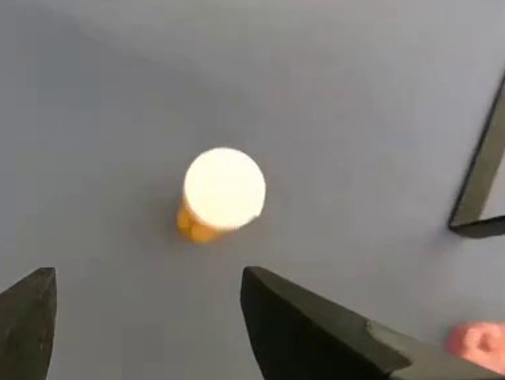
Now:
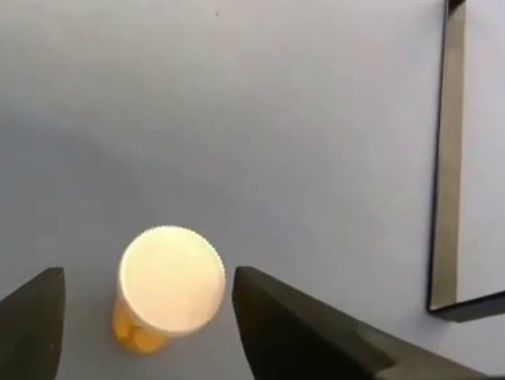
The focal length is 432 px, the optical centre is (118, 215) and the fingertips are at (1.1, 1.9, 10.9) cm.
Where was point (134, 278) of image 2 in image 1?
[194, 188]
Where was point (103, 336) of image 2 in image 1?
[166, 226]
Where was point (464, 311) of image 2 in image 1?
[483, 228]
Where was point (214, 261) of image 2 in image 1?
[259, 179]
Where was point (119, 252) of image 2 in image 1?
[186, 163]
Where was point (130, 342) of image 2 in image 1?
[188, 232]
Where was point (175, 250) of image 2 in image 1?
[226, 165]
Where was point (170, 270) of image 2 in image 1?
[221, 179]
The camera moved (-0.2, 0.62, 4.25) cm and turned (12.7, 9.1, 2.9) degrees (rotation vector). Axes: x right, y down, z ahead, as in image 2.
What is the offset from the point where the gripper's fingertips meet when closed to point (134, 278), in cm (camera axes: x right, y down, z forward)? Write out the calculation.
Same point in image 1: (194, 188)
Lens distortion: small
Corrected for the turn = (194, 188) rotated by (-12.7, -9.1, -2.9) degrees = (126, 282)
Parallax in x = 126 - 134 = -8 px, too small to triangulate
Estimated depth ~ 10.3 cm
Right of the camera = (x - centre x) * depth / focal length = (134 - 118) * 10.3 / 432 = 0.4 cm
Down from the camera = (y - centre y) * depth / focal length = (278 - 215) * 10.3 / 432 = 1.5 cm
Offset = (right, down, depth) - fingertips = (0.4, 1.5, 10.3) - (1.1, 1.9, 10.9) = (-0.7, -0.4, -0.6) cm
Would closing now pinch that exact spot? yes
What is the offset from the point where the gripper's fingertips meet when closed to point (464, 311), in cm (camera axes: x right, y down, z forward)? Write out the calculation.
Same point in image 1: (483, 228)
Lens distortion: small
Corrected for the turn = (483, 228) rotated by (-12.7, -9.1, -2.9) degrees = (388, 304)
Parallax in x = 388 - 464 = -76 px
Pixels from centre = 388 - 118 = 270 px
Depth = (focal length * move right - pixels from centre * move ahead) / parallax = (432 * (-0.2) - 270 * 4.25) / (-76) = (-86.4 - 1147.5) / (-76) = -1233.9 / (-76) = 16.2 cm
Right of the camera ~ 13.2 cm
Down from the camera ~ 3.7 cm
Offset = (right, down, depth) - fingertips = (13.2, 3.7, 16.2) - (1.1, 1.9, 10.9) = (12.1, 1.8, 5.3) cm
Would closing now pinch that exact spot? no
